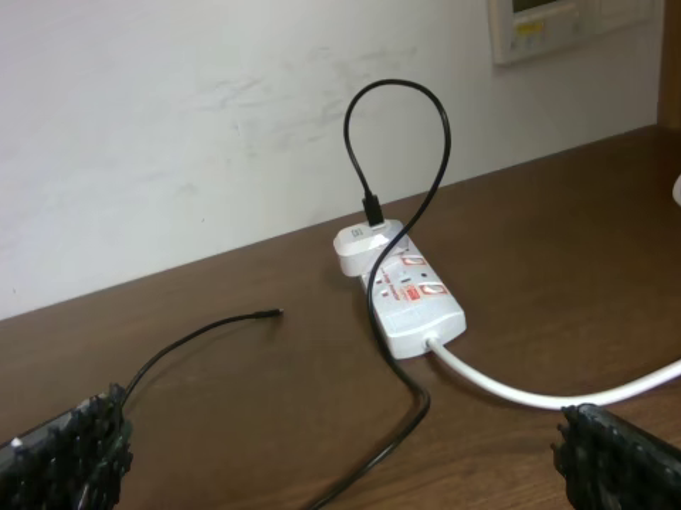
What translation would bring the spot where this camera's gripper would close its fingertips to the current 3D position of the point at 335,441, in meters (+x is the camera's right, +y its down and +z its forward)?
(-0.005, 0.090, 0.213)

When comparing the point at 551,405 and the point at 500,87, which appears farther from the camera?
the point at 500,87

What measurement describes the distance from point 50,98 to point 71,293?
0.825 feet

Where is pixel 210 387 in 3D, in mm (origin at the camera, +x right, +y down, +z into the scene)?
(-109, 112, 389)

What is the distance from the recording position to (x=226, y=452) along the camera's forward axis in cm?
32.3

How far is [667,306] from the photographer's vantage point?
0.339 m

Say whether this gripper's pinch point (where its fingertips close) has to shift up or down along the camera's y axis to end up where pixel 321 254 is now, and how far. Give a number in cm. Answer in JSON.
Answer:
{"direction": "up", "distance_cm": 3.5}

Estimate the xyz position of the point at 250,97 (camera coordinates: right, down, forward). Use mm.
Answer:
(-107, -189, 550)

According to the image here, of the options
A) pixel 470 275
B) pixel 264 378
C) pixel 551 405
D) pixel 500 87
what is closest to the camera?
pixel 551 405

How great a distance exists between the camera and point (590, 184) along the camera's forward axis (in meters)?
0.541

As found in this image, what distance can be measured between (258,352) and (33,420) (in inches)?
8.23

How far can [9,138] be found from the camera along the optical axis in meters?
0.523

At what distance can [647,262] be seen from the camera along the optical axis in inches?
15.33

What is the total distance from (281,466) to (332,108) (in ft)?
1.381

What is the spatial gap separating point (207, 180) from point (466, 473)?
0.456 m

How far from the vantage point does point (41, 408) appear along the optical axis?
42.3 cm

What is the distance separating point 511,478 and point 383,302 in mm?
169

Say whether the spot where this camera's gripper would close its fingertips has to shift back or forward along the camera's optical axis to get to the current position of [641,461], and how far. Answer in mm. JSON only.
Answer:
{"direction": "back", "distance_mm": 25}

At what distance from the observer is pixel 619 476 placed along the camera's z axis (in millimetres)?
76

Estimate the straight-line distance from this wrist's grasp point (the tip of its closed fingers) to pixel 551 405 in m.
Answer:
0.232

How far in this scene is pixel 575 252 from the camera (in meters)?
0.428

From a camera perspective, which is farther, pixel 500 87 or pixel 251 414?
pixel 500 87

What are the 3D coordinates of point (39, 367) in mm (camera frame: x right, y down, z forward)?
(-318, 119, 487)

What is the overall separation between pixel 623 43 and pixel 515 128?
175mm

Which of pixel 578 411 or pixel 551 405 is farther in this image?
pixel 551 405

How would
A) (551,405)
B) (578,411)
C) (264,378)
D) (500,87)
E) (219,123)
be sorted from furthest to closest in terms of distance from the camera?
(500,87), (219,123), (264,378), (551,405), (578,411)

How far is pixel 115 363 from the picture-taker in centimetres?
45.8
